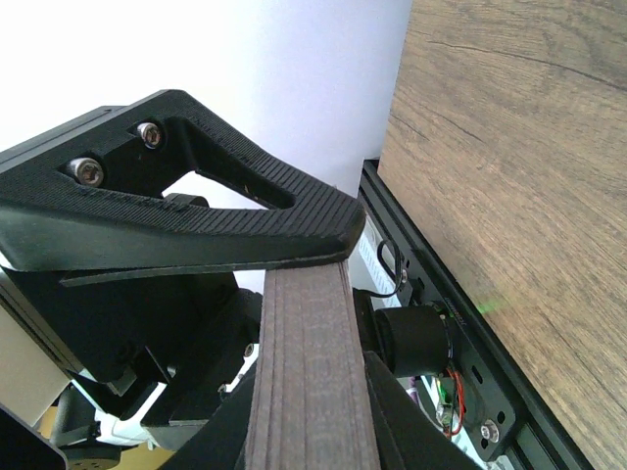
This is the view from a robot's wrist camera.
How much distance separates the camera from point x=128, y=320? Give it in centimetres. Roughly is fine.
12 cm

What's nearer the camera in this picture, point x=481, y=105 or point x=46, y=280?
point x=46, y=280

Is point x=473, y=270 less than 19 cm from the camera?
nope

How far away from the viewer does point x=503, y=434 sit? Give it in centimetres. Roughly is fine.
27 cm

